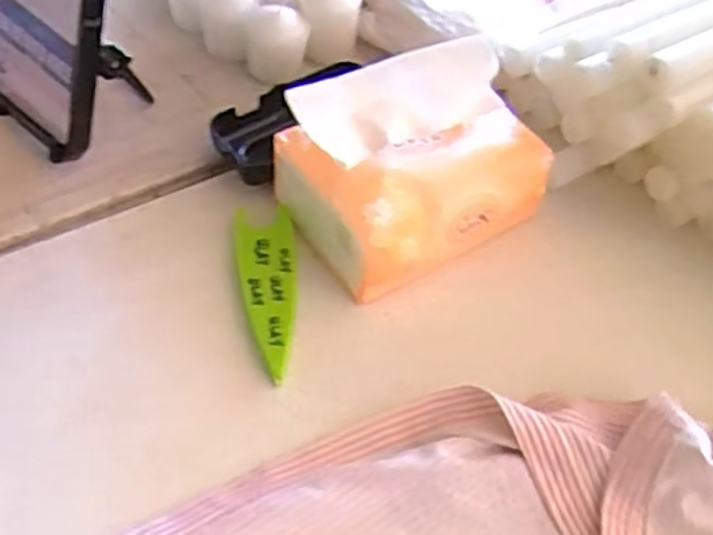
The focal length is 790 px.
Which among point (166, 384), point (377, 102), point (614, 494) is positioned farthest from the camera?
point (377, 102)

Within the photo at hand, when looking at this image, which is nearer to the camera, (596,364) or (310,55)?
(596,364)

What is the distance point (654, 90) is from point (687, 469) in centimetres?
19.5

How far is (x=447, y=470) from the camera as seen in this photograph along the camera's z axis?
33.9 cm

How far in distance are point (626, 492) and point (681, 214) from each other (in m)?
0.184

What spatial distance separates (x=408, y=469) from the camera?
339 mm

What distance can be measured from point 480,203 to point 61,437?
0.232m

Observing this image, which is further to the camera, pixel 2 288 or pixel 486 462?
pixel 2 288

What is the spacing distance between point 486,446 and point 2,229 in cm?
27.8

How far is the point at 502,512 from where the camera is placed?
0.340 metres

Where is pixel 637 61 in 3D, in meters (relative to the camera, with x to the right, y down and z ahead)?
(0.146, -0.107, 0.402)

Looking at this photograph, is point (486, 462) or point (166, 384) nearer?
point (486, 462)

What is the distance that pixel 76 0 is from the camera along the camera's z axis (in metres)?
0.389

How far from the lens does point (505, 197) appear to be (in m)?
0.421

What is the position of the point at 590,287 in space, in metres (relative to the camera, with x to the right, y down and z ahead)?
(0.128, 0.011, 0.426)

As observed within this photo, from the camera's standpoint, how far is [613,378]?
0.392 meters

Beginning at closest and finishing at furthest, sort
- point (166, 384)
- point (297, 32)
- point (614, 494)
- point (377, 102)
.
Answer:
point (614, 494)
point (166, 384)
point (377, 102)
point (297, 32)

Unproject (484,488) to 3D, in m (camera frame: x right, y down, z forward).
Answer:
(0.056, 0.096, 0.342)

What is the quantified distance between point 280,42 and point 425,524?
0.990 feet

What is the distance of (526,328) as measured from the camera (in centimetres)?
40.9

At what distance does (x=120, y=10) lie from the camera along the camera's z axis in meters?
0.556

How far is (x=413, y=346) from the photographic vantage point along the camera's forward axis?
1.290ft

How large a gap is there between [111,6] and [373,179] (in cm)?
27.5
